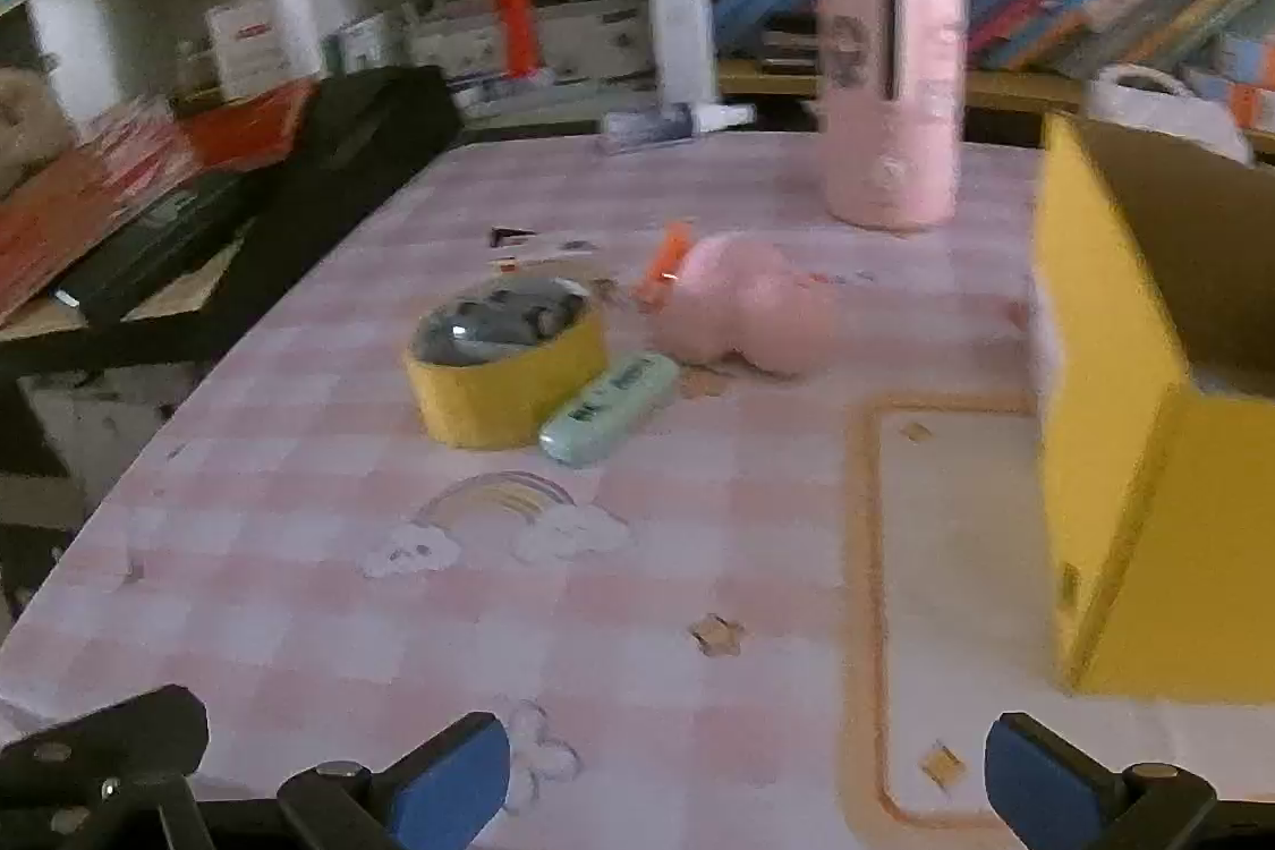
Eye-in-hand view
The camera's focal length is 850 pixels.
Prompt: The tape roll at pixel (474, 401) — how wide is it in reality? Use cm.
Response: Just about 8.6 centimetres.

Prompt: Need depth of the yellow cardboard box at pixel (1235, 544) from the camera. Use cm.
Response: Looks like 19.5 centimetres.

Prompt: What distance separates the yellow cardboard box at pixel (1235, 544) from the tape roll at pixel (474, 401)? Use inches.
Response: Roughly 11.1 inches in a straight line.

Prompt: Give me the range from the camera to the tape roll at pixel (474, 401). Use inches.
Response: Roughly 13.2 inches from the viewpoint.

